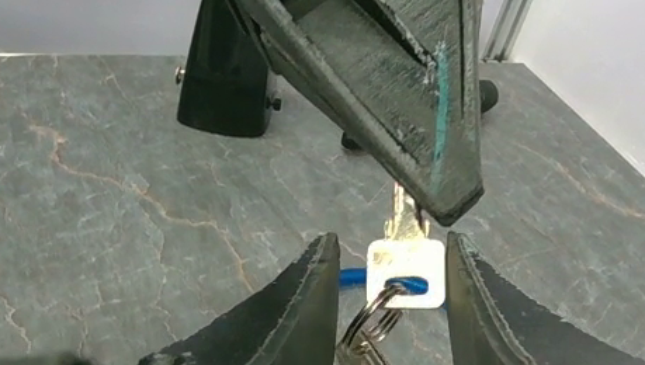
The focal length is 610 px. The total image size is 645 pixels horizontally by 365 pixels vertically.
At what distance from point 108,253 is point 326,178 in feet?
0.678

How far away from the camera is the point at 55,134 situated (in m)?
0.565

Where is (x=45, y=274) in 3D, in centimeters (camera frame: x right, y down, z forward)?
(-19.0, 6.4, 44.8)

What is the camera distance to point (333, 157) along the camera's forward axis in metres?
0.617

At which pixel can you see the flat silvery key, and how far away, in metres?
[406, 270], 0.143 metres

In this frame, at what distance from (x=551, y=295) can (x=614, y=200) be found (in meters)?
0.208

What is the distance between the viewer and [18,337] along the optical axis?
40.6 cm

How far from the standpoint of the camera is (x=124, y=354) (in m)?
0.409

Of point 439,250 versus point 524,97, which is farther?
point 524,97

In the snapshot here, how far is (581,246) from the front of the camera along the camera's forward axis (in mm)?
582

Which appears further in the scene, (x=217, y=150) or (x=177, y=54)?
(x=177, y=54)

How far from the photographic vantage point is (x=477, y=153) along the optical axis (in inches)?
5.54

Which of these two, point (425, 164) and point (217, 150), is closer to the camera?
point (425, 164)

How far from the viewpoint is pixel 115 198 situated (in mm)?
516

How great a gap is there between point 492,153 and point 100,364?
461mm

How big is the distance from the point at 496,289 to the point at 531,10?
883mm

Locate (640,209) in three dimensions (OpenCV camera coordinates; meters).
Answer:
(0.363, 0.032, 0.653)

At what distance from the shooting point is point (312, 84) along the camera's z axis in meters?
0.161
